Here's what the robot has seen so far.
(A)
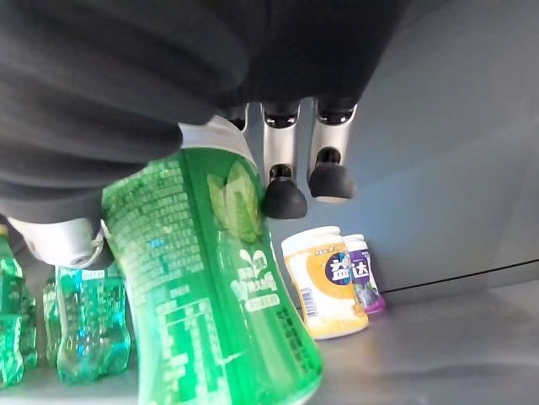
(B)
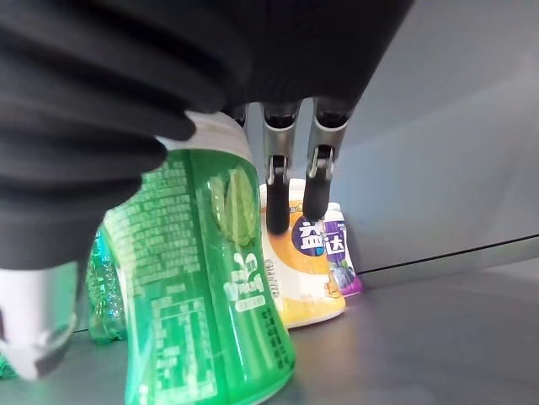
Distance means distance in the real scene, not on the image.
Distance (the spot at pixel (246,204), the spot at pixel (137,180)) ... 4 cm
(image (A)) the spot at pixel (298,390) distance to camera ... 8 cm
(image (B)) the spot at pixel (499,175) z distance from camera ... 23 cm
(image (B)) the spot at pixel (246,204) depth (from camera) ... 9 cm
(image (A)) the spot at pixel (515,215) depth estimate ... 26 cm
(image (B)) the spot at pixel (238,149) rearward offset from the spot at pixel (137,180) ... 3 cm
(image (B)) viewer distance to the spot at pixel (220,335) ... 8 cm
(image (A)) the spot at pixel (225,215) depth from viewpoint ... 9 cm
